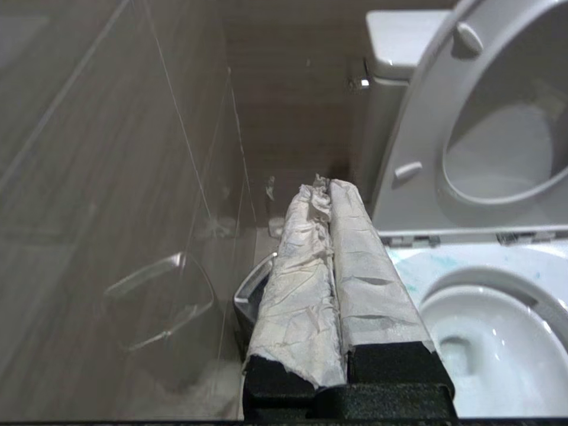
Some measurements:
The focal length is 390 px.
Along the camera's viewing axis, the spot at pixel [75, 193] is 29 cm out.
From where the picture was taken, the spot at pixel [145, 35] is about 41 cm away.
Comparing the spot at pixel [395, 53] with the spot at pixel [216, 326], the object at greater depth is the spot at pixel [216, 326].
Between the spot at pixel [9, 278] and the spot at pixel [395, 53], the distance is 54 cm.
The distance from the camera to the spot at pixel [9, 278] is 22 cm.
Straight-line distance, the spot at pixel [88, 343] to the spot at pixel [75, 193]: 12 cm.
